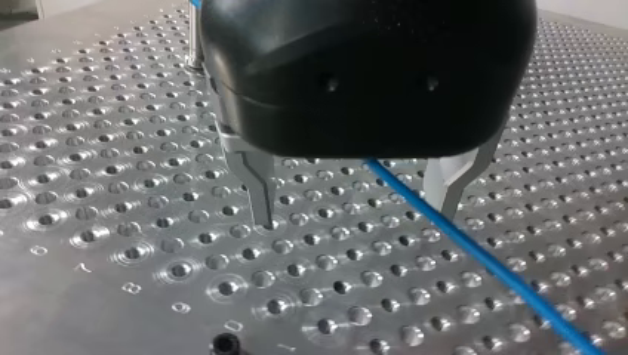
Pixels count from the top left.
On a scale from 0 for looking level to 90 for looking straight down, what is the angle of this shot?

About 36°

